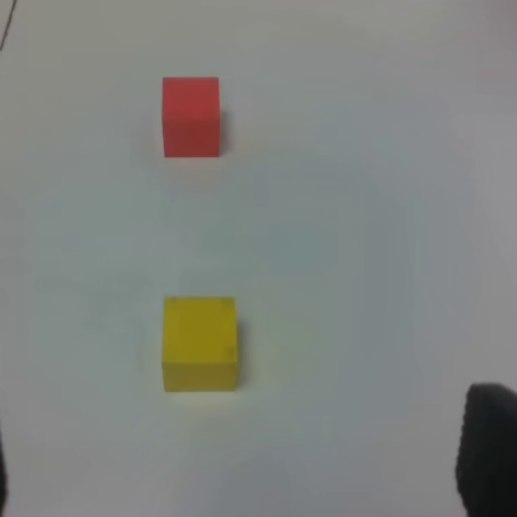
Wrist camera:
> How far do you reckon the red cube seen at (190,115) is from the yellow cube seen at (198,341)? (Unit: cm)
Somewhere around 16.8 cm.
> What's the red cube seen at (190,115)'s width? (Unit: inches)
Best guess: 1.5 in.
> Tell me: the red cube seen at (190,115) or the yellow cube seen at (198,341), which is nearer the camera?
Closer: the yellow cube
